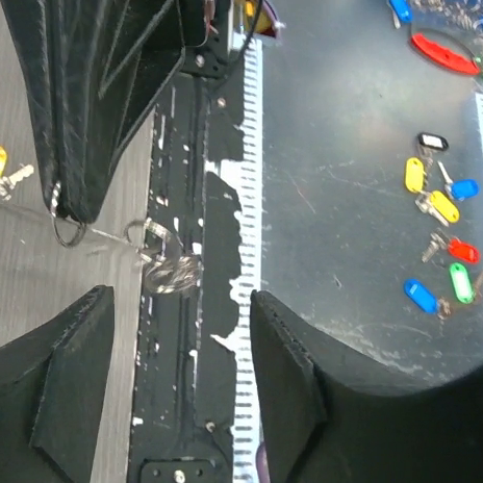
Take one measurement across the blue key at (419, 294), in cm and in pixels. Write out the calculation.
Physical size ~ 5.0 cm
Endpoints: (406, 281), (436, 310)
Size in pixels = sqrt((436 - 406)**2 + (310 - 281)**2) = 42 px
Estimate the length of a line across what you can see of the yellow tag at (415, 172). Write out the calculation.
Physical size ~ 4.7 cm
Endpoints: (415, 157), (415, 192)
Size in pixels = 192 - 157 = 35 px
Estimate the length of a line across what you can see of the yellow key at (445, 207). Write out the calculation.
Physical size ~ 4.9 cm
Endpoints: (432, 193), (458, 220)
Size in pixels = sqrt((458 - 432)**2 + (220 - 193)**2) = 37 px
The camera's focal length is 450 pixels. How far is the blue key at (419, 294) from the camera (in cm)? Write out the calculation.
Distance = focal length * physical size / size in pixels = 450 * 5.0 / 42 = 53.6 cm
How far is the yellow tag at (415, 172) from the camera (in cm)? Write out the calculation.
Distance = focal length * physical size / size in pixels = 450 * 4.7 / 35 = 60.4 cm
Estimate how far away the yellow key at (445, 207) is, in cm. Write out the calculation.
Distance = focal length * physical size / size in pixels = 450 * 4.9 / 37 = 59.6 cm
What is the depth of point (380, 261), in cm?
53.2
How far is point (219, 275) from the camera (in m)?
0.47
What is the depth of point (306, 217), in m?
0.52
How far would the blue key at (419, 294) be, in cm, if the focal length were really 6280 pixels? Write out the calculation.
Distance = focal length * physical size / size in pixels = 6280 * 5.0 / 42 = 747.6 cm
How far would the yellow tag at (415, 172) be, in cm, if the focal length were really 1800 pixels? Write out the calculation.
Distance = focal length * physical size / size in pixels = 1800 * 4.7 / 35 = 241.7 cm
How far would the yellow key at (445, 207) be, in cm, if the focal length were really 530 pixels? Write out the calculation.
Distance = focal length * physical size / size in pixels = 530 * 4.9 / 37 = 70.2 cm
